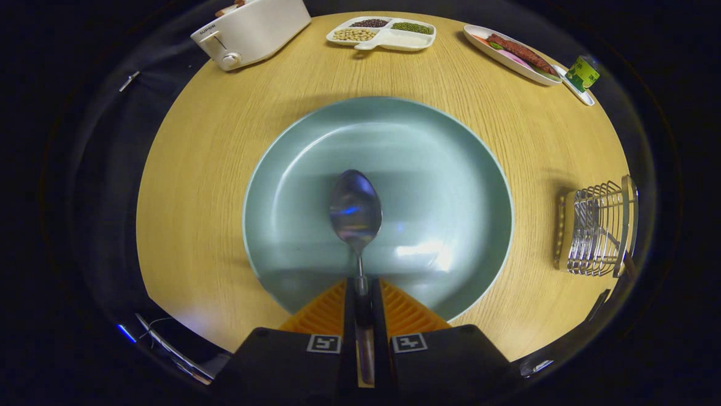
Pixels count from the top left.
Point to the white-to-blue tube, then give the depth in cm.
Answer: Not in this picture.
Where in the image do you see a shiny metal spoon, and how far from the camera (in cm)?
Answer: (355, 209), 14 centimetres
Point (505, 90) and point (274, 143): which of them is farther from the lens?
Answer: Point (505, 90).
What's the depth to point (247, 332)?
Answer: About 14 centimetres.
